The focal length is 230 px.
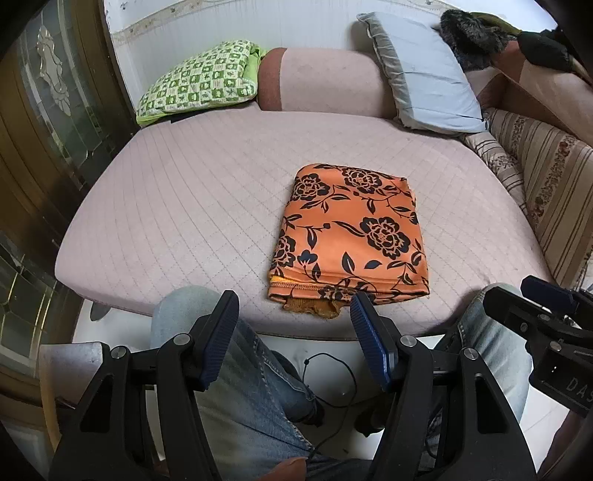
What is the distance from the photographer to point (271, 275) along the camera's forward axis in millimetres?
318

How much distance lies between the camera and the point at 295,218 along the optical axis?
0.36 metres

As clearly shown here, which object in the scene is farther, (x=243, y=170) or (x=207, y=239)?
(x=243, y=170)

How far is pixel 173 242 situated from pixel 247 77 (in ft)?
2.21

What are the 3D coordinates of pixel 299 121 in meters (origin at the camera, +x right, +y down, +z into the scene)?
(0.020, -0.396, 0.676)

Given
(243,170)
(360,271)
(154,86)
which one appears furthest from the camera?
(154,86)

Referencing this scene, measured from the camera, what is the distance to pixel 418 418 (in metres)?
0.04

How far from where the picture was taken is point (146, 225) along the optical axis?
428 millimetres

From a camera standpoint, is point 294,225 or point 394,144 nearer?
point 294,225

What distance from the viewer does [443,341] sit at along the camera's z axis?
33.9cm

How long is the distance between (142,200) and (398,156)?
2.244 feet

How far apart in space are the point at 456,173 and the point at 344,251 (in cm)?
47.4

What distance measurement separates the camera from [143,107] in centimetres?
63.5

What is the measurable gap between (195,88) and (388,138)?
69.2cm

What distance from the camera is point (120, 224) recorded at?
0.44 m

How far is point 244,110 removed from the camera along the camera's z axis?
2.385 feet

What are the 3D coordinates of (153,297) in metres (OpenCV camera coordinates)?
(-0.251, 0.099, 0.348)

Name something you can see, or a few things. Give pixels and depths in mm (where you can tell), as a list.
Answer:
- pale blue pillow (426, 74): 513 mm
- quilted pink cushion (178, 207): 451 mm
- glass-panelled wooden door (55, 122)
- orange garment (352, 236): 334 mm
- striped floral cushion (548, 192)
- green checked pillow (200, 79): 623 mm
